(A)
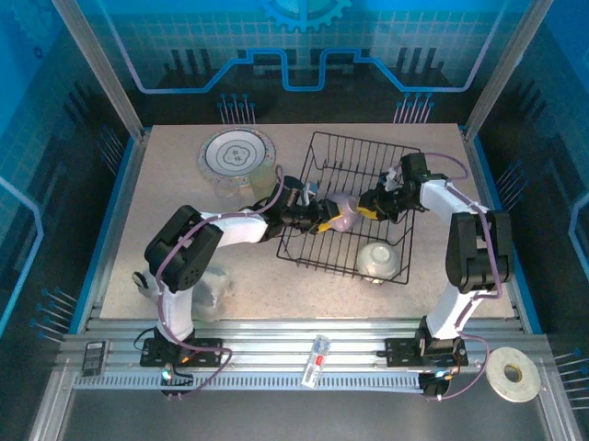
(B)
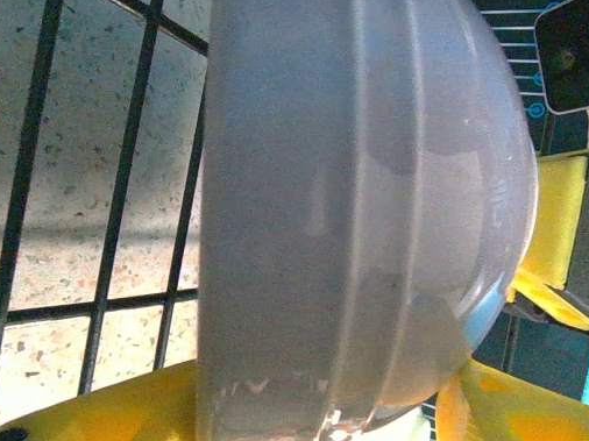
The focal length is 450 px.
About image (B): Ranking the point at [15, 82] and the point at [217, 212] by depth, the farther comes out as the point at [15, 82].
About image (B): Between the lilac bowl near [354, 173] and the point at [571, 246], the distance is 3.4 inches.
